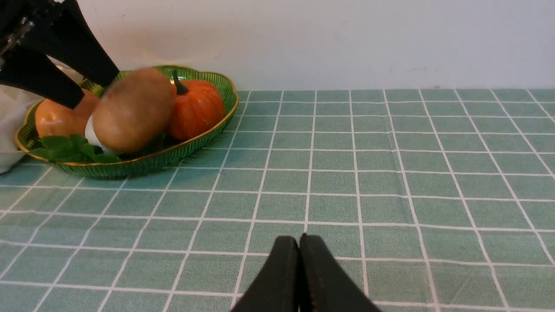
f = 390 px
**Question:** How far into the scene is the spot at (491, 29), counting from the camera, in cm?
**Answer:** I'd estimate 53.9 centimeters.

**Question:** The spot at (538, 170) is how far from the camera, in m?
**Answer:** That's 0.421 meters.

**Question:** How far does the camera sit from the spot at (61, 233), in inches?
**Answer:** Roughly 14.8 inches.

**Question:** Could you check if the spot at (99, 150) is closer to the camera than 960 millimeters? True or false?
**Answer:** true

